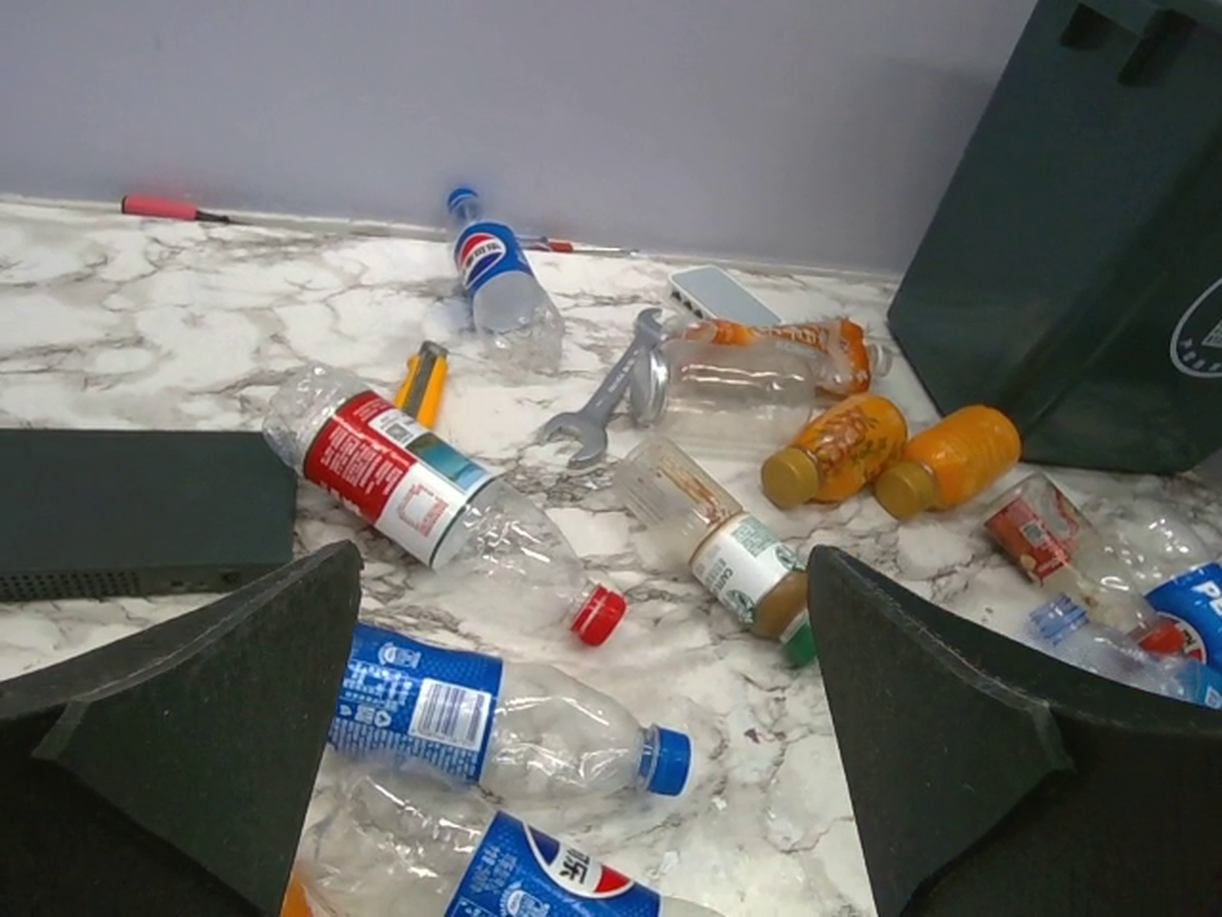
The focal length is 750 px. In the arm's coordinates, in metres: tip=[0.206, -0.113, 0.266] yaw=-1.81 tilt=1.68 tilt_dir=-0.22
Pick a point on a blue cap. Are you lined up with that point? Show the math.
Blue cap: pixel (669, 749)
Spot straight below the gripper: (480, 884)
Offset right in the image ≈ 0.082 m
Offset up in the image ≈ 0.068 m
Image right, in the arm's axes = (cos(yaw), sin(yaw)) = (cos(-1.81), sin(-1.81)) = (-0.237, -0.972)
Image up, in the arm's axes = (-sin(yaw), cos(yaw)) = (0.972, -0.237)
Move = offset right × image right + offset up × image up = 0.082 × (-0.237, -0.972) + 0.068 × (0.972, -0.237) = (0.047, -0.096) m
Goal = tip + move = (0.206, -0.113) + (0.047, -0.096) = (0.253, -0.209) m
Distance to move = √(0.047² + (-0.096)²) = 0.107 m
Lined up (within 0.02 m)? 0.107 ≥ 0.02, so no
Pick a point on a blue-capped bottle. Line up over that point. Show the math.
Blue-capped bottle: pixel (520, 325)
Spot straight below the gripper: (480, 884)
Offset right in the image ≈ -0.018 m (measured parallel to the ground, though from here the point appears right of the landing spot)
Offset up in the image ≈ 0.394 m
Image right, in the arm's axes = (cos(yaw), sin(yaw)) = (cos(-1.81), sin(-1.81)) = (-0.237, -0.972)
Image up, in the arm's axes = (-sin(yaw), cos(yaw)) = (0.972, -0.237)
Move = offset right × image right + offset up × image up = -0.018 × (-0.237, -0.972) + 0.394 × (0.972, -0.237) = (0.387, -0.076) m
Goal = tip + move = (0.206, -0.113) + (0.387, -0.076) = (0.593, -0.189) m
Distance to move = √(0.387² + (-0.076)²) = 0.394 m
Lined up to begin with (within 0.02 m)? 0.394 ≥ 0.02, so no
